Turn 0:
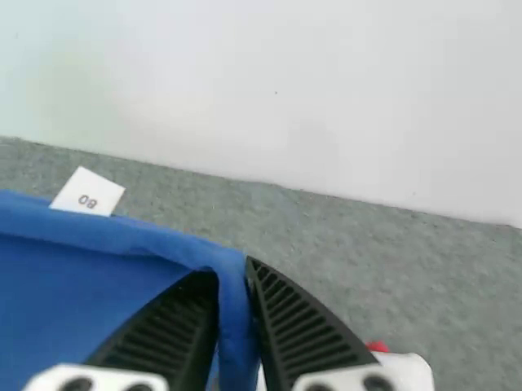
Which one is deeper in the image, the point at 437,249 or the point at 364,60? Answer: point at 437,249
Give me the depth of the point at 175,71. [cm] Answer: 39.9
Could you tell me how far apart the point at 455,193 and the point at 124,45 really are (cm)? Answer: 46.3
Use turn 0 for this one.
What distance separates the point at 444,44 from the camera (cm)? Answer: 37.9
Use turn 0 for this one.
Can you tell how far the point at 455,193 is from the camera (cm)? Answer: 52.2
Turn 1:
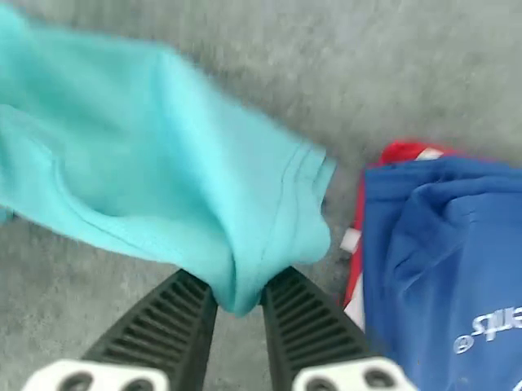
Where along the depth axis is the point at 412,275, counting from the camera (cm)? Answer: 19.8
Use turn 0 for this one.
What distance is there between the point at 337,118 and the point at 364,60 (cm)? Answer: 7.3
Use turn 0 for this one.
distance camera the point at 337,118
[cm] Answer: 44.1
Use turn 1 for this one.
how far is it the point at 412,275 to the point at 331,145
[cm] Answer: 12.3
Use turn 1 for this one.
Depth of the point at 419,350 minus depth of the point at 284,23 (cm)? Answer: -7.2
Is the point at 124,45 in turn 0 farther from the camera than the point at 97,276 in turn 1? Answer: Yes.
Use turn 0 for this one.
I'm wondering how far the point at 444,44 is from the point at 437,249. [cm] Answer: 23.6
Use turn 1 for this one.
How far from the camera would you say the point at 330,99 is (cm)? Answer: 28.3
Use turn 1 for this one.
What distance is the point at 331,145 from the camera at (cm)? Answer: 28.5
